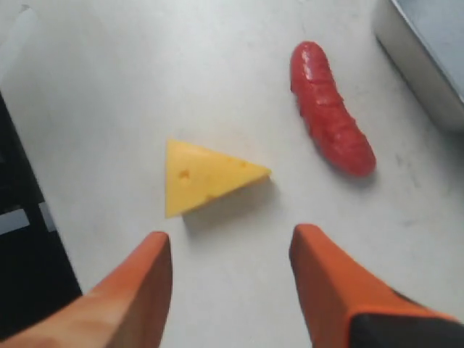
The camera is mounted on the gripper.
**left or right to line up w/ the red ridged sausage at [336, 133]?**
right

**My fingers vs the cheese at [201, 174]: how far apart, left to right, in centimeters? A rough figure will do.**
left: 2 centimeters

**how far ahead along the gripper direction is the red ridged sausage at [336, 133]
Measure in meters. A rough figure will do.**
0.12 meters

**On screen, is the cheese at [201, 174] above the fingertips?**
yes

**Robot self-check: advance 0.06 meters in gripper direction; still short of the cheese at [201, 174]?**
yes

